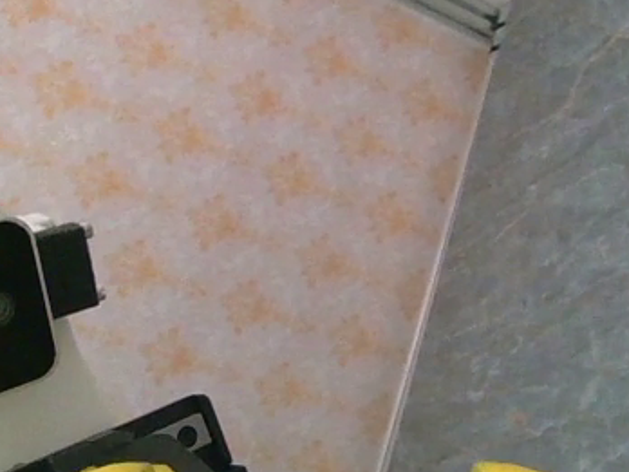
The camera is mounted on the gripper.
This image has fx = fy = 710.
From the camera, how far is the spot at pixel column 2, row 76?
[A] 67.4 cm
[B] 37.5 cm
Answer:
A
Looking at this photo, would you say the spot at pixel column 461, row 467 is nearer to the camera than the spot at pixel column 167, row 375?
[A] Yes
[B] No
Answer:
A
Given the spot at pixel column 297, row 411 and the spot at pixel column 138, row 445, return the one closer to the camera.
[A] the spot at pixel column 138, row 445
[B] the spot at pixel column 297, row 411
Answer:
A
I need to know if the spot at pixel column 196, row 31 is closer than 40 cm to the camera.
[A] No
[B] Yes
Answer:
A
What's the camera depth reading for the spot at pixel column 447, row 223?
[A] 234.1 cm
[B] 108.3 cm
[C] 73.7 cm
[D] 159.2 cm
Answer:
C
